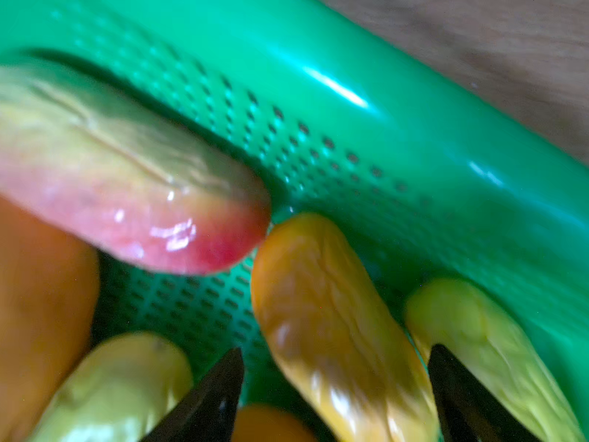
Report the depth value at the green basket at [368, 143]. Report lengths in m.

0.070 m.

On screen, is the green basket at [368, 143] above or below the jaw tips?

Above.

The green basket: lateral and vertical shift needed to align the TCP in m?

Right: 0.010 m, up: 0.074 m.

